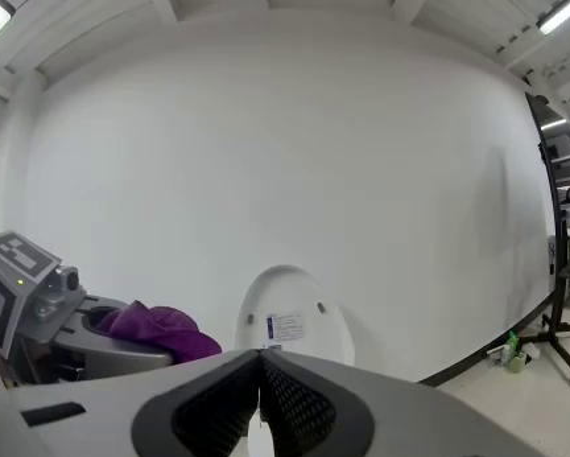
- Where in the image can you see the lid?
- (288,315)
- Give me the range from the camera to the spot at (190,111). (Unit: meters)
- 0.849 m
- Work out how far the spot at (137,250) is from the camera's viewpoint. (Unit: meters)
- 0.755 m
- Where in the image do you see the cloth, and how far from the camera (in meters)?
- (156,329), 0.138 m
